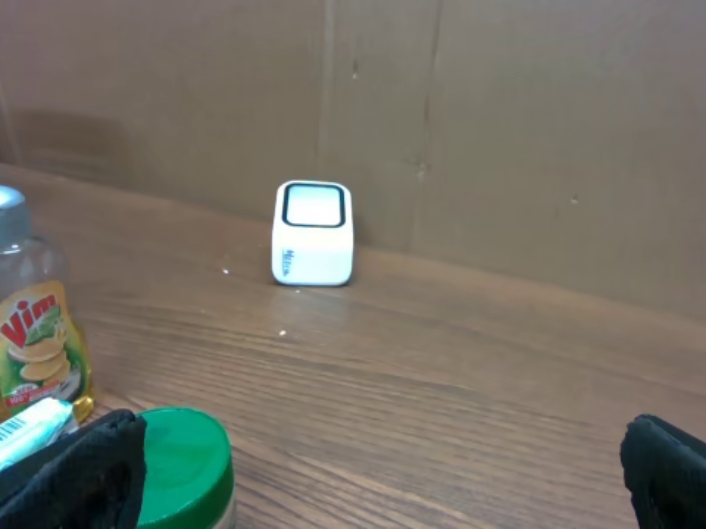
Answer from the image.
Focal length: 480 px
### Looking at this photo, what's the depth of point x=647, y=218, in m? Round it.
Approx. 0.51m.

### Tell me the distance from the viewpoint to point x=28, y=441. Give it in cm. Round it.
Approx. 27cm.

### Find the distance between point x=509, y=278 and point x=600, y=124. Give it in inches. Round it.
Approx. 8in.

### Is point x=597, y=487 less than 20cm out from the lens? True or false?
False.

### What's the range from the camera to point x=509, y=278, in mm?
Approx. 601mm.

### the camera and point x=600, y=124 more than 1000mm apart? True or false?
False.

